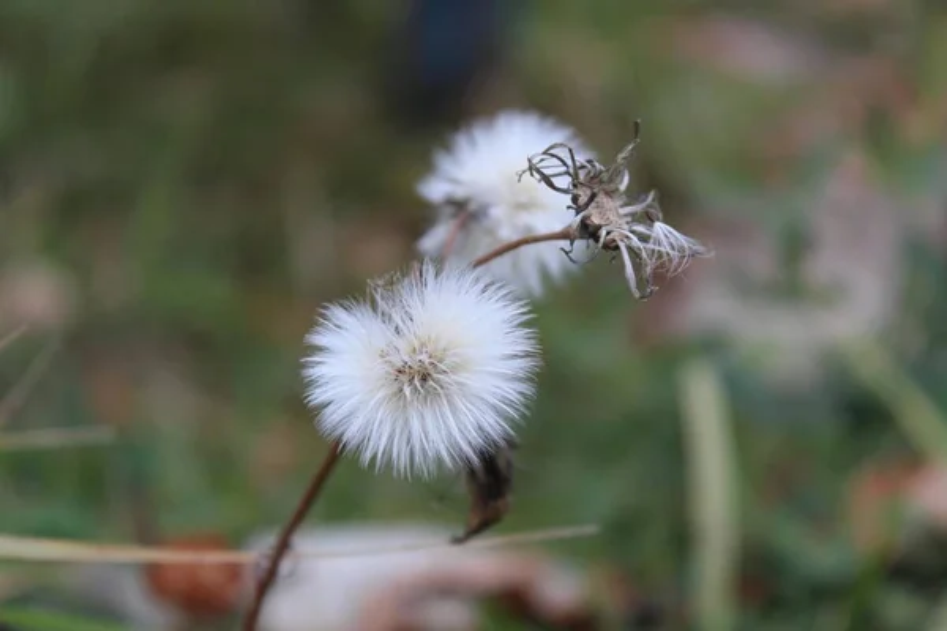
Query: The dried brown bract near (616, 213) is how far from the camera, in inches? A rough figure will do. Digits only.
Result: 7
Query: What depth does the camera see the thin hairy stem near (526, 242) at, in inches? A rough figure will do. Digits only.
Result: 7
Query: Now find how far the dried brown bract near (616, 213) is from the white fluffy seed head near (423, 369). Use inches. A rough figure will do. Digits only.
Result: 1
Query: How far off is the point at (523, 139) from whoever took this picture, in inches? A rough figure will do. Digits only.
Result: 8
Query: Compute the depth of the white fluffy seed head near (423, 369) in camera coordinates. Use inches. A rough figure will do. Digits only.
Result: 7
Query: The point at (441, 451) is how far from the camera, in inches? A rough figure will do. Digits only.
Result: 7
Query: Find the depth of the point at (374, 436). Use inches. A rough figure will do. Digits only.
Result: 7
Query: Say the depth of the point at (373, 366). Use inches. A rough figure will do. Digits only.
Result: 7
